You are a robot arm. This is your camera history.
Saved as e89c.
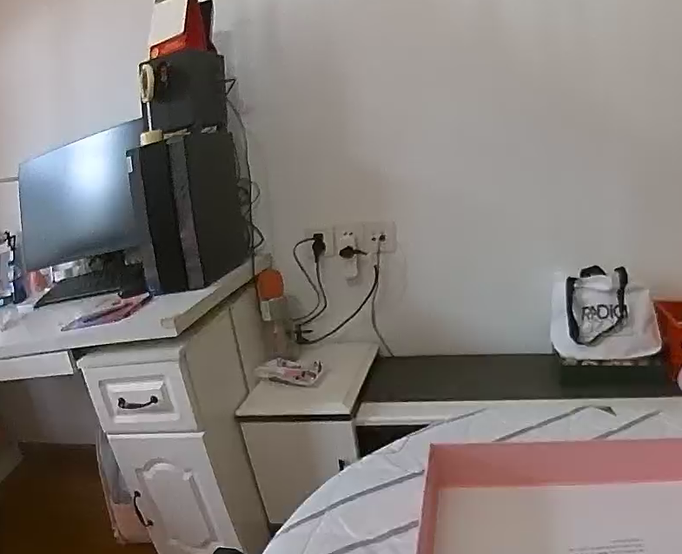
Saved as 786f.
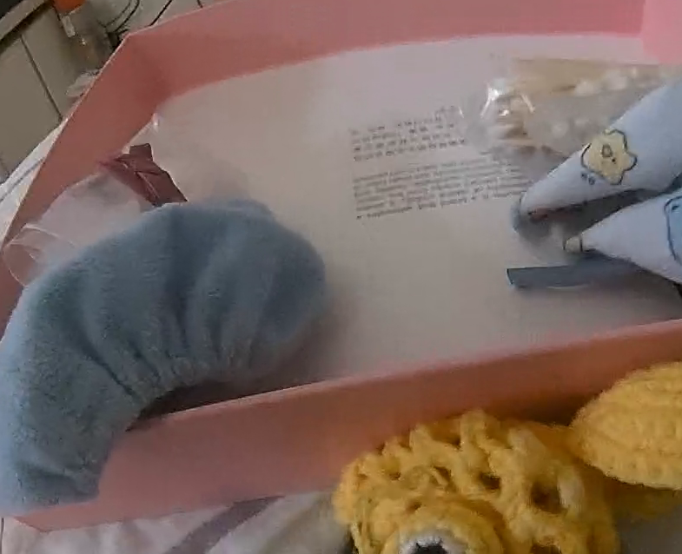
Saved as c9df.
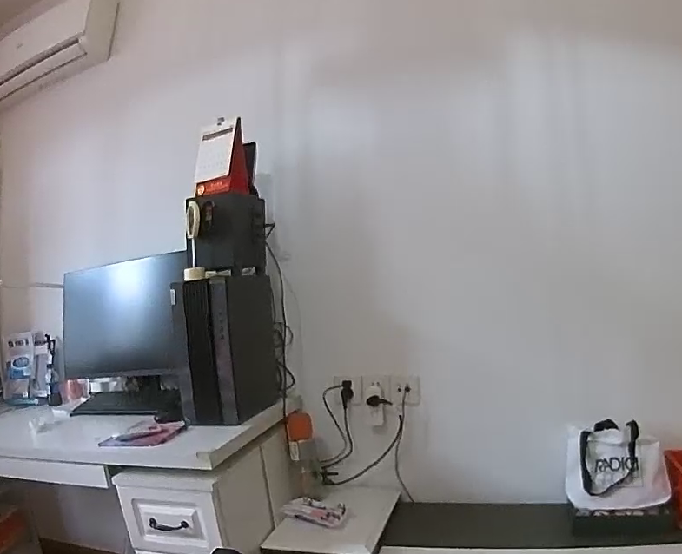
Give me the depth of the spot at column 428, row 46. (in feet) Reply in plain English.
From the viewpoint of this photo, the spot at column 428, row 46 is 5.4 ft away.
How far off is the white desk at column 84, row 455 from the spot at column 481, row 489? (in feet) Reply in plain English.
The actual distance between the spot at column 481, row 489 and the white desk at column 84, row 455 is close to 4.0 ft.
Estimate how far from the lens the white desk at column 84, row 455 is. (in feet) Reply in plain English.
The distance between the lens and the white desk at column 84, row 455 is 4.4 ft.
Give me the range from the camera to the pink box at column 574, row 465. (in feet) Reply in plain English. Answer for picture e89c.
The z-distance from the camera to the pink box at column 574, row 465 is 1.5 ft.
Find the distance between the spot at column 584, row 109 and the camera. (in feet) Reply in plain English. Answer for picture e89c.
The distance between the lens and the spot at column 584, row 109 is 4.6 ft.
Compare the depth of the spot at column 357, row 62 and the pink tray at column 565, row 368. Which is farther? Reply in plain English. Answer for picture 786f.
Of the spot at column 357, row 62 and the pink tray at column 565, row 368, the more distant from the viewpoint is the spot at column 357, row 62.
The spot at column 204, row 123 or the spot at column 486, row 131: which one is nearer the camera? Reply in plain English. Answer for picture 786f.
The nearer to the camera, of the spot at column 204, row 123 and the spot at column 486, row 131, is the spot at column 486, row 131.
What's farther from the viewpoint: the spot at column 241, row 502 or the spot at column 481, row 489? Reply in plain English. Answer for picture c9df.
Comparing the spot at column 481, row 489 and the spot at column 241, row 502, the more distant object is the spot at column 481, row 489.
